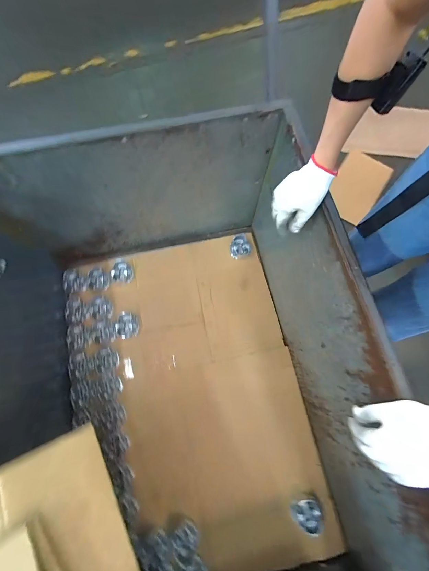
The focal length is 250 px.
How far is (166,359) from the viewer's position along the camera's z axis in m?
0.86

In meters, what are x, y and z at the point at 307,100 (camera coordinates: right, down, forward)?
(0.531, -1.062, 1.430)

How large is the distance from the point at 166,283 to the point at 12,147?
55.0 centimetres

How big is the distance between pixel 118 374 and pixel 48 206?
1.752 feet

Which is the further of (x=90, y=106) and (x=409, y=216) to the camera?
(x=90, y=106)

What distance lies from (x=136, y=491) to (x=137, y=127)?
0.95m

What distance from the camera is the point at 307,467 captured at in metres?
0.75

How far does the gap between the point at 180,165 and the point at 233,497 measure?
95.7 centimetres

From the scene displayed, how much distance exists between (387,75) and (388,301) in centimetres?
44.8

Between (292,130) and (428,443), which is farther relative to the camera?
(292,130)

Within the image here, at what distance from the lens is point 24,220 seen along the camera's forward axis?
65.0 centimetres

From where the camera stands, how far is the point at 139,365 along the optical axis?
0.84 metres

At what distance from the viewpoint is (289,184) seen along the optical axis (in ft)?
1.58

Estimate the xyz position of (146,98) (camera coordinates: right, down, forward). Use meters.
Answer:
(-0.376, -1.034, 1.380)

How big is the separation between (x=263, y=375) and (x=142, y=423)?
0.42 metres

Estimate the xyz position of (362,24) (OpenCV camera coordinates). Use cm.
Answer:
(18.1, -31.8, 30.5)

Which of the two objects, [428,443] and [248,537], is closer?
[428,443]

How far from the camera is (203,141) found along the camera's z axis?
0.56 metres

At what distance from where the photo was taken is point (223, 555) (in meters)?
0.70

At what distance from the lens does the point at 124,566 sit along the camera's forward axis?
380 mm

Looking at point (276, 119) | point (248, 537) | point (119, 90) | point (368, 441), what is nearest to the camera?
point (368, 441)

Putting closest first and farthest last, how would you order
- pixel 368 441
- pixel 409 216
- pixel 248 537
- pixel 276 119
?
pixel 368 441
pixel 409 216
pixel 276 119
pixel 248 537

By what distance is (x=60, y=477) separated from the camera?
37.5 centimetres
